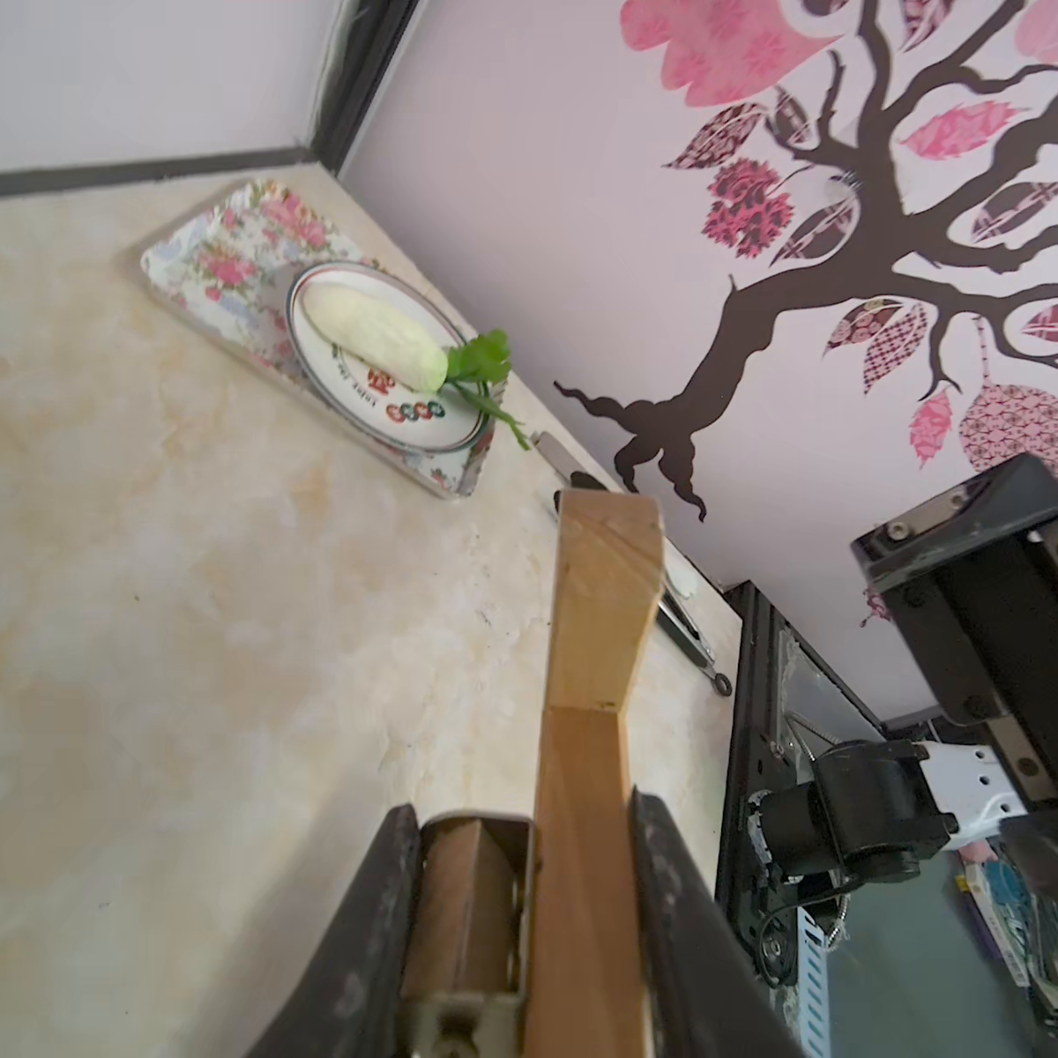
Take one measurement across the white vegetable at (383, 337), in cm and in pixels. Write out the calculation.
Physical size: about 13.3 cm
Edges: (307, 290), (446, 377)
Size in pixels = sqrt((446 - 307)^2 + (377 - 290)^2) = 164 px
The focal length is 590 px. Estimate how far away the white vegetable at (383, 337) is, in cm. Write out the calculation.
Distance from the camera = focal length * physical size / size in pixels = 590 * 13.3 / 164 = 47.8 cm
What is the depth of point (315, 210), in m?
0.586
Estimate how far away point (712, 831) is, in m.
0.517
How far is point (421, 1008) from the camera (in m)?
0.067
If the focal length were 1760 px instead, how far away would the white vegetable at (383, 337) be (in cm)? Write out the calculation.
Distance from the camera = focal length * physical size / size in pixels = 1760 * 13.3 / 164 = 142.7 cm
